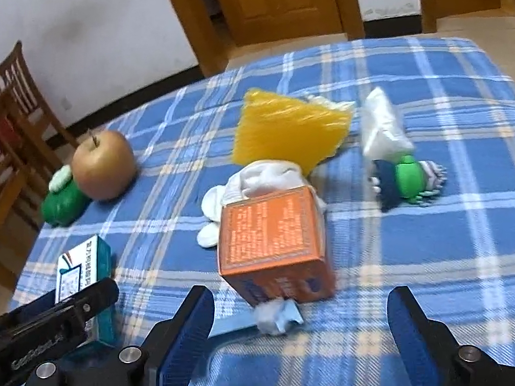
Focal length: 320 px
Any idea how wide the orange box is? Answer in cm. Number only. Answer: 5.1
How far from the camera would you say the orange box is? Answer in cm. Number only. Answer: 13.9
